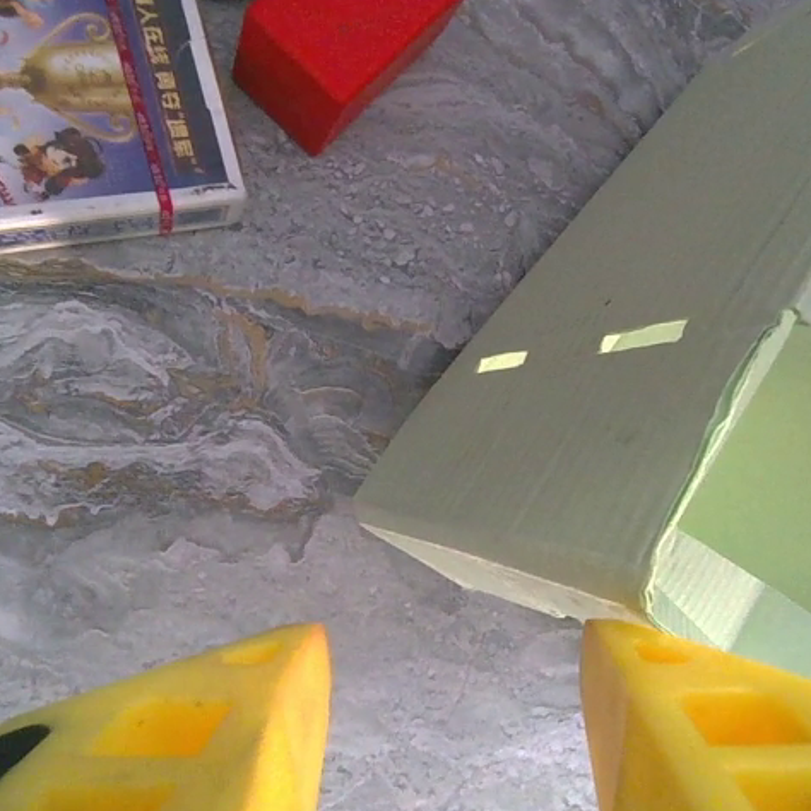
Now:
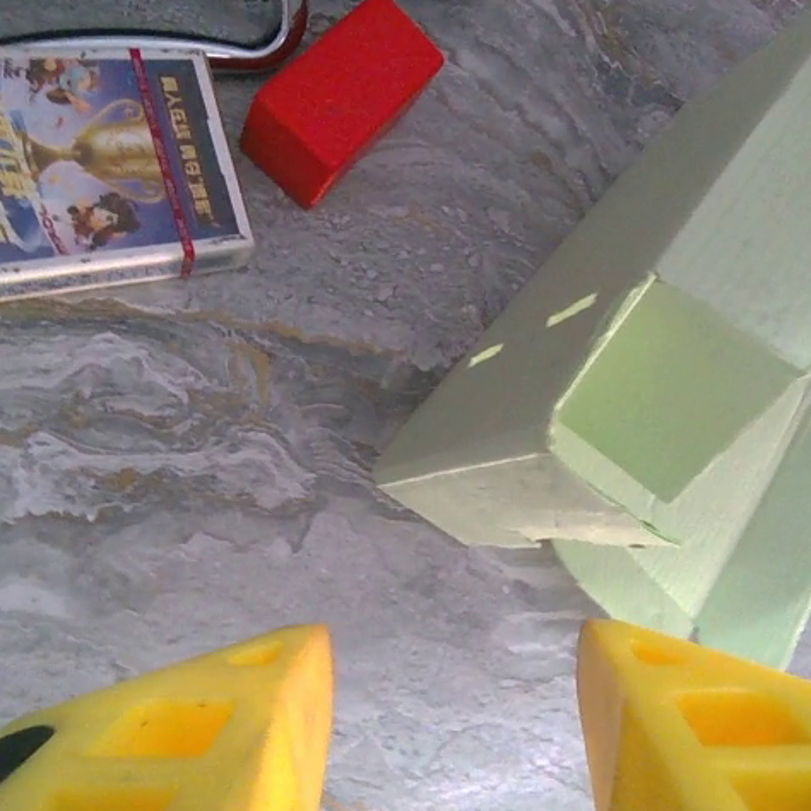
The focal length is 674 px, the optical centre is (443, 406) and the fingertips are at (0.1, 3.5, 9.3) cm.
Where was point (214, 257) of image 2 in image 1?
[199, 211]
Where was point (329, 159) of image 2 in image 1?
[339, 95]
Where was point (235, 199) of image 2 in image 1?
[223, 139]
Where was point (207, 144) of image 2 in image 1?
[190, 71]
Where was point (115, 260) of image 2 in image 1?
[74, 213]
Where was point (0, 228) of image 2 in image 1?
out of view
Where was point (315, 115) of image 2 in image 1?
[322, 41]
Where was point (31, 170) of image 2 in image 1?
out of view
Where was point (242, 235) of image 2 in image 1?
[231, 183]
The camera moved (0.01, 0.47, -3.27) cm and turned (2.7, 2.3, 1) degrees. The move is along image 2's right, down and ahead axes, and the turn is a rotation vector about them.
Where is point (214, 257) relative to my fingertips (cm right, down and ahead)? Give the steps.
Match in image 1: (199, 211)
Lens distortion: small
Corrected for the turn = (199, 211) rotated by (-2.7, -2.3, -1) degrees = (168, 247)
Disparity in x = 168 - 214 = -46 px
Pixels from centre = 168 - 443 = -275 px
Depth = (focal length * move right - pixels from centre * move ahead) / disparity = (674 * 0.01 - (-275) * (-3.27)) / (-46) = (6.74 - 899.25) / (-46) = -892.51 / (-46) = 19.4 cm
Right of the camera = (x - centre x) * depth / focal length = (214 - 443) * 19.4 / 674 = -6.6 cm
Down from the camera = (y - centre y) * depth / focal length = (257 - 406) * 19.4 / 674 = -4.3 cm
From the fingertips = (right, down, depth) - fingertips = (-6.6, -4.3, 19.4) - (0.1, 3.5, 9.3) = (-6.7, -7.8, 10.1) cm
Between the fingers? no
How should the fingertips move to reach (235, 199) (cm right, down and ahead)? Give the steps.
Match in image 1: (223, 139)
Lens distortion: small
Corrected for the turn = (223, 139) rotated by (-2.7, -2.3, -1) degrees = (192, 176)
Disparity in x = 192 - 235 = -43 px
Pixels from centre = 192 - 443 = -251 px
Depth = (focal length * move right - pixels from centre * move ahead) / disparity = (674 * 0.01 - (-251) * (-3.27)) / (-43) = (6.74 - 820.77) / (-43) = -814.03 / (-43) = 18.9 cm
Right of the camera = (x - centre x) * depth / focal length = (235 - 443) * 18.9 / 674 = -5.8 cm
Down from the camera = (y - centre y) * depth / focal length = (199 - 406) * 18.9 / 674 = -5.8 cm
From the fingertips = (right, down, depth) - fingertips = (-5.8, -5.8, 18.9) - (0.1, 3.5, 9.3) = (-5.9, -9.3, 9.6) cm
Between the fingers? no
